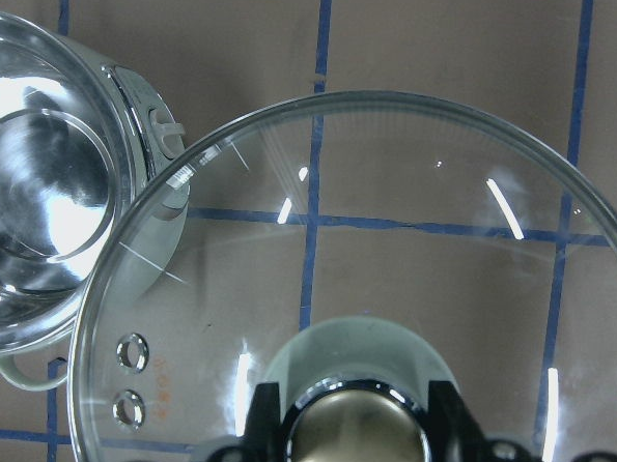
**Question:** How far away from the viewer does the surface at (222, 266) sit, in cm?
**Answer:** It's roughly 46 cm from the lens.

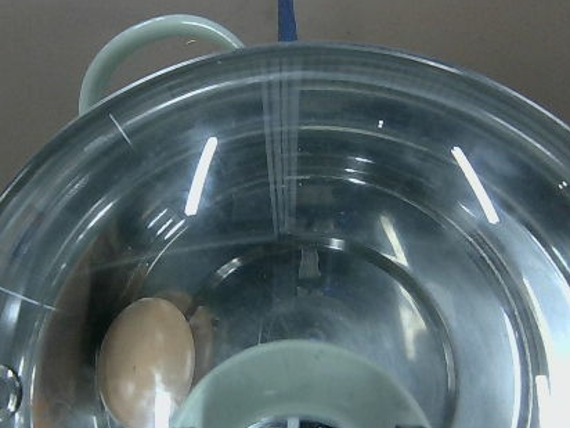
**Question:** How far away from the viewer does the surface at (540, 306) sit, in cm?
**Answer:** It's roughly 24 cm from the lens.

